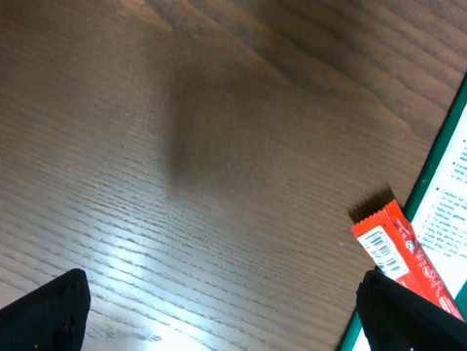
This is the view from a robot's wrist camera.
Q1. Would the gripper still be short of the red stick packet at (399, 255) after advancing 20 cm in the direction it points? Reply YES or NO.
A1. NO

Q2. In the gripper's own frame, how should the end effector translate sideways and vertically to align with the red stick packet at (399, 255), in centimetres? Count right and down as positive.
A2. [10.7, 5.4]

